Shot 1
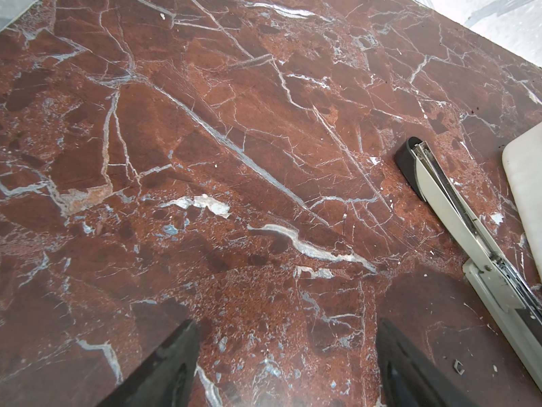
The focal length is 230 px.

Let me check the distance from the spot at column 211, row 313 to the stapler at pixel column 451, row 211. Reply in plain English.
A string stretched from the spot at column 211, row 313 to the stapler at pixel column 451, row 211 would measure 24.4 centimeters.
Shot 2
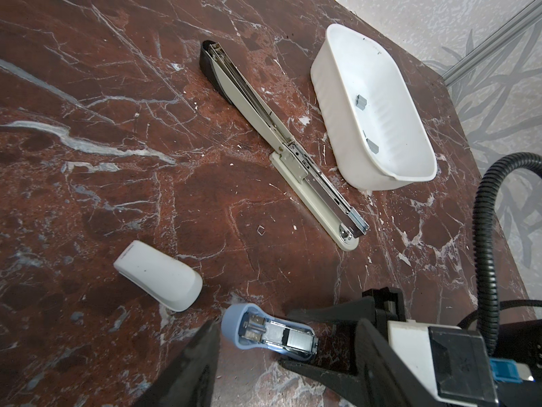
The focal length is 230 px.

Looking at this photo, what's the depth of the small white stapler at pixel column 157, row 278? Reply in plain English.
As far as I can tell, the small white stapler at pixel column 157, row 278 is 16.1 centimeters from the camera.
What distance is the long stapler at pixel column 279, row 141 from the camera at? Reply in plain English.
The camera's distance to the long stapler at pixel column 279, row 141 comes out to 26.2 centimeters.
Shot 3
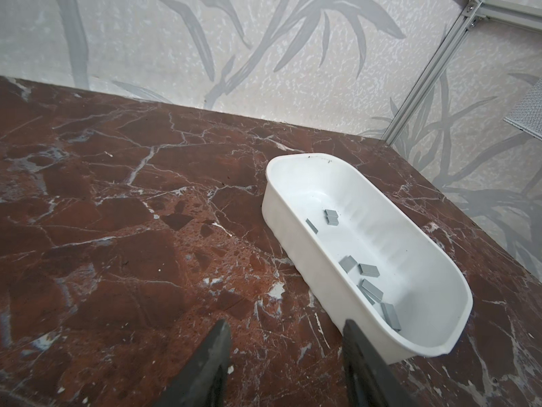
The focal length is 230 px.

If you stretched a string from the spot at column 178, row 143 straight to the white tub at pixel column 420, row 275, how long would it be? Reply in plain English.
As the crow flies, the spot at column 178, row 143 to the white tub at pixel column 420, row 275 is 38.2 centimeters.
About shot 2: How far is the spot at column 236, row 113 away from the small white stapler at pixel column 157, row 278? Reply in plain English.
Going straight from the spot at column 236, row 113 to the small white stapler at pixel column 157, row 278 covers 19.8 centimeters.
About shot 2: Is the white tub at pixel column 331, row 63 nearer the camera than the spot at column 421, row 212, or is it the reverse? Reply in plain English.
Of the spot at column 421, row 212 and the white tub at pixel column 331, row 63, the one nearer the lens is the white tub at pixel column 331, row 63.
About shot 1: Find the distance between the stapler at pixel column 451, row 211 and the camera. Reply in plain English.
As far as I can tell, the stapler at pixel column 451, row 211 is 22.2 centimeters from the camera.
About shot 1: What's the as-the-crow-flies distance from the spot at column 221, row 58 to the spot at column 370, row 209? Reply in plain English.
As the crow flies, the spot at column 221, row 58 to the spot at column 370, row 209 is 22.5 centimeters.
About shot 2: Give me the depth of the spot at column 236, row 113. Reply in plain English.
The spot at column 236, row 113 is at a depth of 28.4 centimeters.
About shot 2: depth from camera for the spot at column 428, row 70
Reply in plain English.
The camera sees the spot at column 428, row 70 at a depth of 64.9 centimeters.
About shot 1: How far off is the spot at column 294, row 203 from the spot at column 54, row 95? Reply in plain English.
As the crow flies, the spot at column 54, row 95 to the spot at column 294, row 203 is 22.5 centimeters.
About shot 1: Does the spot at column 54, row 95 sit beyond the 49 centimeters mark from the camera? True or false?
false
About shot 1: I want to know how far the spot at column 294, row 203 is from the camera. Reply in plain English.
The scene depth at the spot at column 294, row 203 is 21.8 centimeters.
